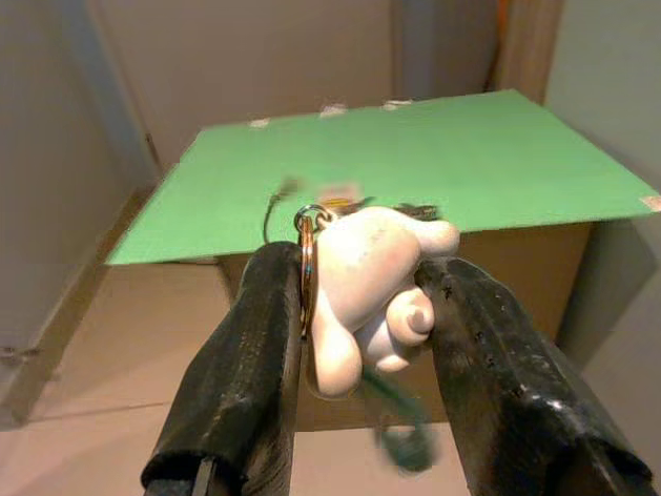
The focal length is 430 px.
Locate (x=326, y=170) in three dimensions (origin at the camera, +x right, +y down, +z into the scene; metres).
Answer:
(-0.006, -0.108, 0.594)

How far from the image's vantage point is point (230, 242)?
0.466m

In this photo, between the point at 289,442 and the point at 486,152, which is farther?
the point at 486,152

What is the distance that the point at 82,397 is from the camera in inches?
35.77

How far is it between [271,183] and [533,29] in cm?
72.7

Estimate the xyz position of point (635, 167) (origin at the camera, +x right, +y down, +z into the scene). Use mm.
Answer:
(375, -99, 519)

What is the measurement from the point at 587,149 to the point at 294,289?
60.4cm

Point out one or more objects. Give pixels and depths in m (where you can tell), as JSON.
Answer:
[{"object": "metal ring", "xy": [307, 221]}, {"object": "white figurine keychain", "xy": [373, 253], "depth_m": 0.092}]

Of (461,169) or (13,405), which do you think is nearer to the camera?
(461,169)

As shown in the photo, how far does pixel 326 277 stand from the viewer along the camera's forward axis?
0.092 meters

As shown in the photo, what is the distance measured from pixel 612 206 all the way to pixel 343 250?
1.502 feet

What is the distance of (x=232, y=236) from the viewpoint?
475 millimetres

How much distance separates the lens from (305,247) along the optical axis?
96 mm

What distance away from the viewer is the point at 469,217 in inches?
18.25

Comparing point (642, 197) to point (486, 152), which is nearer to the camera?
point (642, 197)

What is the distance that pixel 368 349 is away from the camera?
96 millimetres

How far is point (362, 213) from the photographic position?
10.0 cm

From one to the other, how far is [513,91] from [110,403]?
1.019 m
